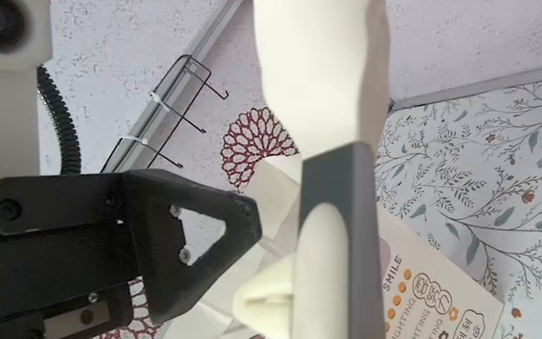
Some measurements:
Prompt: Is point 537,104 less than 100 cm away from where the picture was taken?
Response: Yes

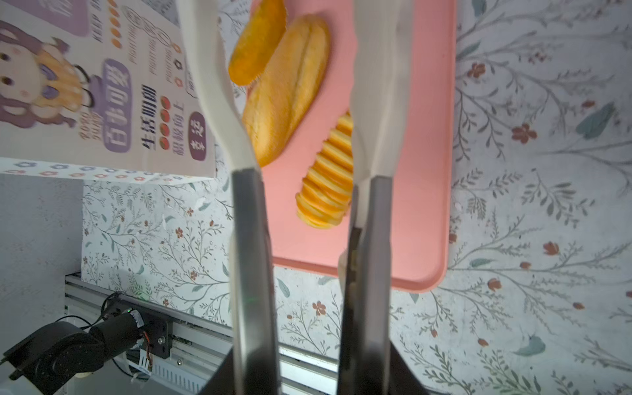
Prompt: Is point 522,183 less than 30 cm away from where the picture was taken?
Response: Yes

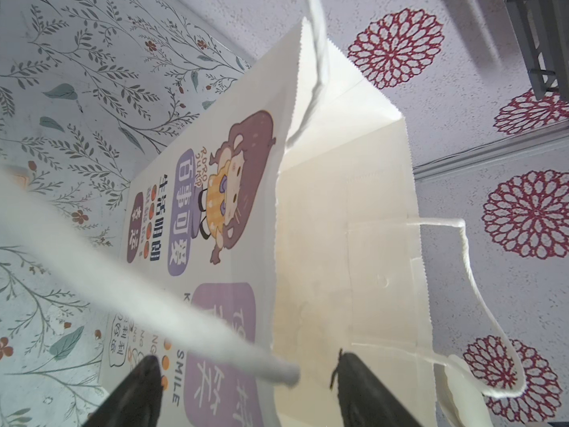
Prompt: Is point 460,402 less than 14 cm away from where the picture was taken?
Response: No

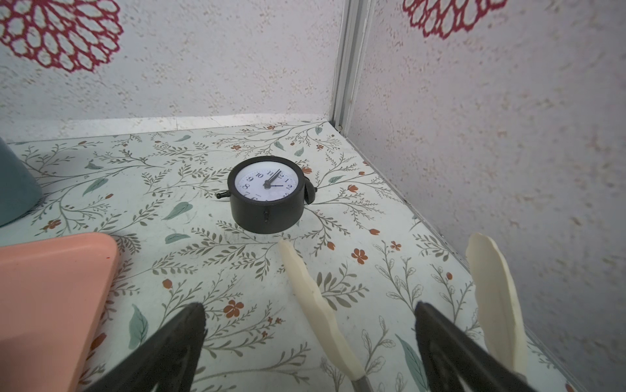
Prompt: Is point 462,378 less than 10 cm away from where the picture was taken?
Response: Yes

